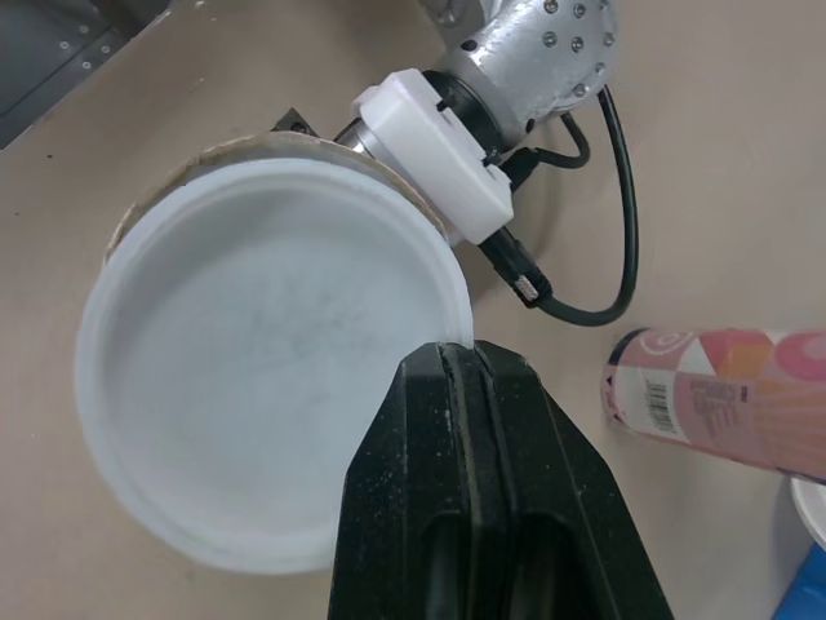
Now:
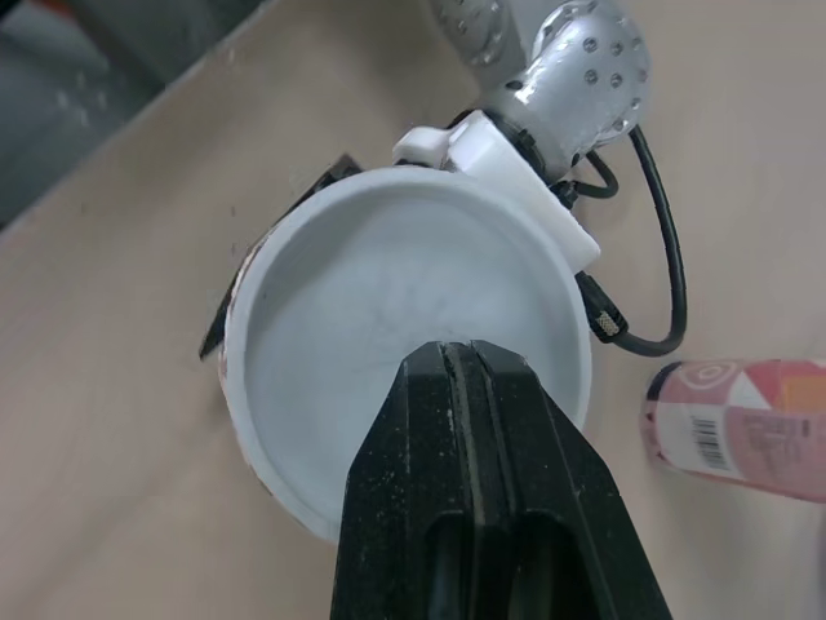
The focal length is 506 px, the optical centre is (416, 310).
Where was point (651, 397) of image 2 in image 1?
[612, 361]
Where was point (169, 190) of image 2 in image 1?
[136, 140]
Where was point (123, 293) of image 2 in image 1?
[90, 240]
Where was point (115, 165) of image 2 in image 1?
[81, 113]
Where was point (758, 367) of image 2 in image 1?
[711, 335]
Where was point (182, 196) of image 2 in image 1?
[149, 147]
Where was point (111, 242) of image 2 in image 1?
[78, 189]
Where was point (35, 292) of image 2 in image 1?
[4, 235]
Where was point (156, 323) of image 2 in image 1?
hidden
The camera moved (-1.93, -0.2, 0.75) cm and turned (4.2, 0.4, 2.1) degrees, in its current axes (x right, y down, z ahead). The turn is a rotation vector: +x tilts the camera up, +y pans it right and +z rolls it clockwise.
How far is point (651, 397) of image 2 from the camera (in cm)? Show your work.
Same point in image 1: (612, 361)
Lens distortion: small
Without the rotation = (612, 361) rotated by (-4.2, -0.4, -2.1) degrees = (612, 391)
Parallax in x = 612 − 651 = -39 px
Pixels from centre = 612 − 416 = 196 px
Depth = (focal length × move right − pixels from centre × move ahead) / parallax = (506 × (-1.93) − 196 × 0.75) / (-39) = (-976.58 − 147) / (-39) = -1123.58 / (-39) = 28.8 cm
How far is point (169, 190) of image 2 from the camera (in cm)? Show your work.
Same point in image 1: (136, 140)
Lens distortion: small
Without the rotation = (136, 140) rotated by (-4.2, -0.4, -2.1) degrees = (132, 190)
Parallax in x = 132 − 169 = -37 px
Pixels from centre = 132 − 416 = -284 px
Depth = (focal length × move right − pixels from centre × move ahead) / parallax = (506 × (-1.93) − (-284) × 0.75) / (-37) = (-976.58 − (-213)) / (-37) = -763.58 / (-37) = 20.6 cm
